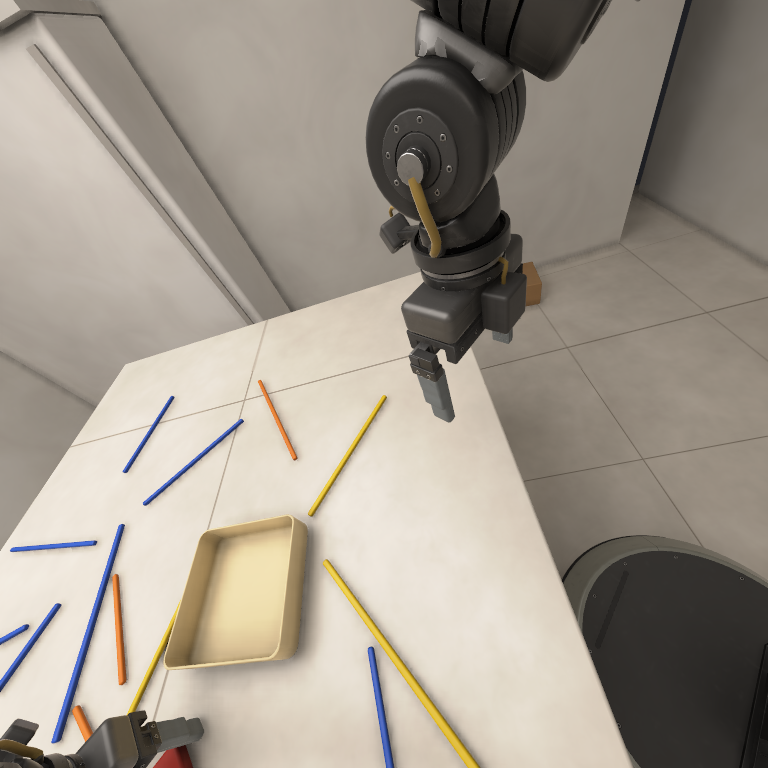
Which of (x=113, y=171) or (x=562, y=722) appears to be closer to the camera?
(x=562, y=722)

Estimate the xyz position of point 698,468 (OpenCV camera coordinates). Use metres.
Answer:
(1.069, 0.287, 1.064)

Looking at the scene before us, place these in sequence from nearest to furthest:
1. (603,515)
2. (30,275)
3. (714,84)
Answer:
(603,515), (30,275), (714,84)

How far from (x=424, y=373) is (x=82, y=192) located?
5.395 ft

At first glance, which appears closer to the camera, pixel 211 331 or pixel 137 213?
pixel 137 213

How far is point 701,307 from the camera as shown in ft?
4.75

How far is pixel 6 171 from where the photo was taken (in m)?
1.11

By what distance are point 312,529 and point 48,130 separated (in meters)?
1.56

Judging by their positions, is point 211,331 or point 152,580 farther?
point 211,331

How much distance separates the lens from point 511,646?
1.165ft

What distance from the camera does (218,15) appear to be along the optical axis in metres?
1.12

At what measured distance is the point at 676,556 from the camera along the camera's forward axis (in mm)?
753

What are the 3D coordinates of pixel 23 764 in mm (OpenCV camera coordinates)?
(-301, 318, 261)

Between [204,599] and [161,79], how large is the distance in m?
1.81

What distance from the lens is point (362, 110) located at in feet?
4.42

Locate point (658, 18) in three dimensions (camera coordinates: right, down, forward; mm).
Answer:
(1059, -1411, 1207)

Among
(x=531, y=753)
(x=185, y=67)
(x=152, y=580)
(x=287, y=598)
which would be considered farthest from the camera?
(x=185, y=67)

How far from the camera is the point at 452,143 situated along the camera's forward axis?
0.494 ft

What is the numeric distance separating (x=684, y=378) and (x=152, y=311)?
2424mm

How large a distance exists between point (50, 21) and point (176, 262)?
706 millimetres

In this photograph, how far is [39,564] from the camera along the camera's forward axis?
2.073ft

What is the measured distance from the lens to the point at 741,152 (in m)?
1.47

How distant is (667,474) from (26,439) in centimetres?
298.3
